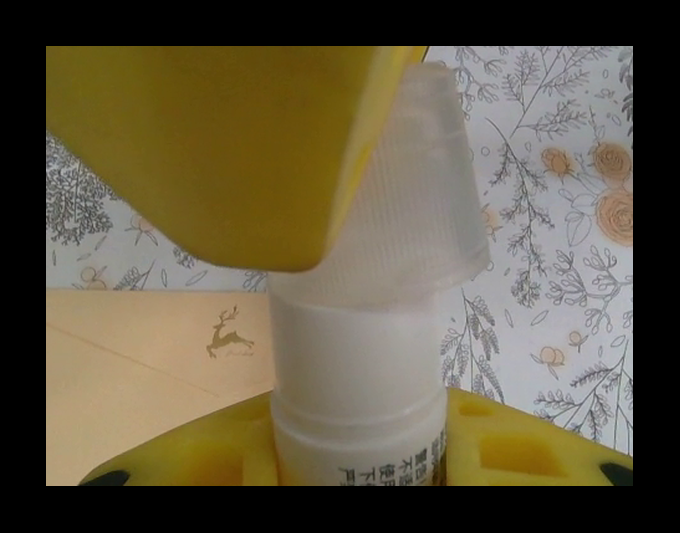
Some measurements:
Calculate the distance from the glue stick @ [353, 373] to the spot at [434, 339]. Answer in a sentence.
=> The straight-line distance between the glue stick @ [353, 373] and the spot at [434, 339] is 12 millimeters.
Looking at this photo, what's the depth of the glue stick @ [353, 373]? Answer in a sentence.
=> From the viewpoint of this photo, the glue stick @ [353, 373] is 59 millimeters away.
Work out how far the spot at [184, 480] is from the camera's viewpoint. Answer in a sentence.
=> The distance between the lens and the spot at [184, 480] is 72 millimeters.
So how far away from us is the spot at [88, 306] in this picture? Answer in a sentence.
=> Relative to the camera, the spot at [88, 306] sits at a depth of 279 millimeters.
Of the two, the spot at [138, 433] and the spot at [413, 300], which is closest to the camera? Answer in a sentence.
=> Between the spot at [413, 300] and the spot at [138, 433], the nearer to the camera turns out to be the spot at [413, 300].
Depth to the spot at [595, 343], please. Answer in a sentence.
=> From the lens, the spot at [595, 343] is about 279 millimeters away.
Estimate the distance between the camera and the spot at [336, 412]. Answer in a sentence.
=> From the lens, the spot at [336, 412] is about 61 millimeters away.
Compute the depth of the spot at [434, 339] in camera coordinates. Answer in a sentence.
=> The camera depth at the spot at [434, 339] is 64 millimeters.
